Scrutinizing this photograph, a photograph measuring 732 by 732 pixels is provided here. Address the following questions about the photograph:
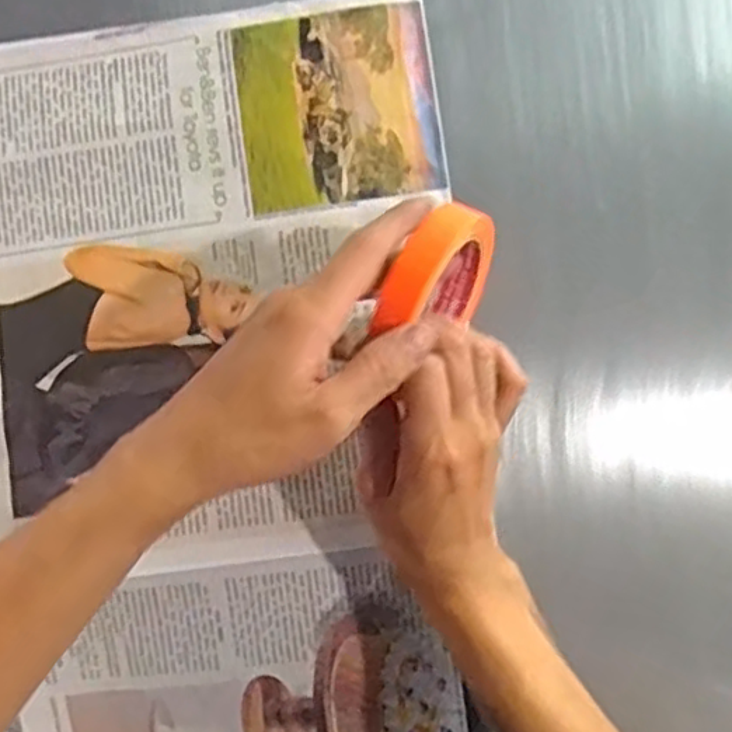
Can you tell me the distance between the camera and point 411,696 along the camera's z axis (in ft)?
1.482

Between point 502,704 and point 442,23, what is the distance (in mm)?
376

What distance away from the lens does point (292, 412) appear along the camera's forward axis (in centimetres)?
32.0

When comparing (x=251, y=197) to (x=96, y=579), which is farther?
(x=251, y=197)

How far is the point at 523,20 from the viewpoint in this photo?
484 mm

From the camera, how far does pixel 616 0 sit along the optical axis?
19.09 inches

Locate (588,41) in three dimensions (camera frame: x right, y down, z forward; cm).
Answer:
(13.1, -19.1, 48.2)

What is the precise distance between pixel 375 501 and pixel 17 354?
0.759 feet

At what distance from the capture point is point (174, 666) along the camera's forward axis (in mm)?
464

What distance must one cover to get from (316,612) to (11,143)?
326mm

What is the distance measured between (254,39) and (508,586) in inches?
13.28

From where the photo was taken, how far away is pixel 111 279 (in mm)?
472

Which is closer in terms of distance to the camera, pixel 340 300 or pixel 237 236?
pixel 340 300

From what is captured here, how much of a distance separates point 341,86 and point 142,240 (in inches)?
5.73

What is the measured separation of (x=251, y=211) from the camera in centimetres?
46.7

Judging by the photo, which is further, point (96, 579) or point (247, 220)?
point (247, 220)

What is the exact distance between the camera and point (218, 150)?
47.1 centimetres

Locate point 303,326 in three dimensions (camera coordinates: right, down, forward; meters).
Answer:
(-0.025, -0.016, 0.324)

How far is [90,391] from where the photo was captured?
46.4 cm

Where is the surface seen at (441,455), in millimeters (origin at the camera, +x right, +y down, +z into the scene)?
(34, 40, 368)

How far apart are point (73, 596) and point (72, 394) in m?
0.164
